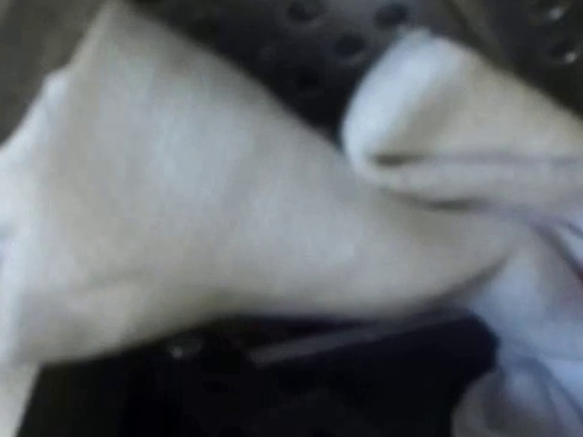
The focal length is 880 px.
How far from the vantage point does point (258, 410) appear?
3.93 inches

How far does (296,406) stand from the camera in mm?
99

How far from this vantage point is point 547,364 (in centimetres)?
12.8

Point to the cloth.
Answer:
(202,195)

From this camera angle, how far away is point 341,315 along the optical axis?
12.6cm

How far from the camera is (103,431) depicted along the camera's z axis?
102 millimetres

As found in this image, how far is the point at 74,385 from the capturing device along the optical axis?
0.110 metres

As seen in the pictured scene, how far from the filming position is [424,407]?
130mm
